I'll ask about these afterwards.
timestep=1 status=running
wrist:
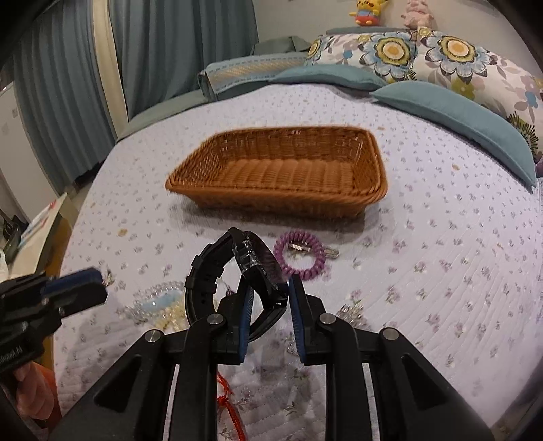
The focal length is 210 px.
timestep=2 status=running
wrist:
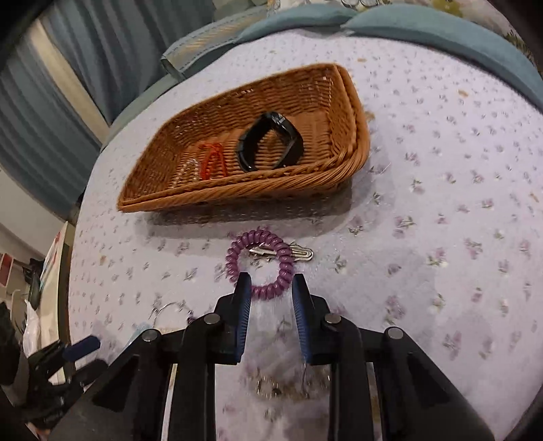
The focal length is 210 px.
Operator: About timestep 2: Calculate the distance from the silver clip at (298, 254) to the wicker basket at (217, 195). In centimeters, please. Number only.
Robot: 7
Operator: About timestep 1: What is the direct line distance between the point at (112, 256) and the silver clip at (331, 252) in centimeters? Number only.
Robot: 30
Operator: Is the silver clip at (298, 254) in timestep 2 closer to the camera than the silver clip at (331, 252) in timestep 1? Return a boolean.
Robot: True
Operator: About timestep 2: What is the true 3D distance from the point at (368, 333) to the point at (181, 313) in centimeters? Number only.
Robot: 16
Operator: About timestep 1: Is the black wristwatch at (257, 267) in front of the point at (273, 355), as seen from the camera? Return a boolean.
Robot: True
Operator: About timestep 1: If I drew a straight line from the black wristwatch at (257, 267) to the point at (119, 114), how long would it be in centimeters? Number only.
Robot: 229
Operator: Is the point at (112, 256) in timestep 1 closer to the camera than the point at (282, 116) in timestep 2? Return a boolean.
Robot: False
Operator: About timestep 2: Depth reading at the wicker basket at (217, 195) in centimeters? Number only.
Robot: 14
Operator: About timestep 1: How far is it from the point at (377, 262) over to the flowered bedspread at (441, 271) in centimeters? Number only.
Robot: 8
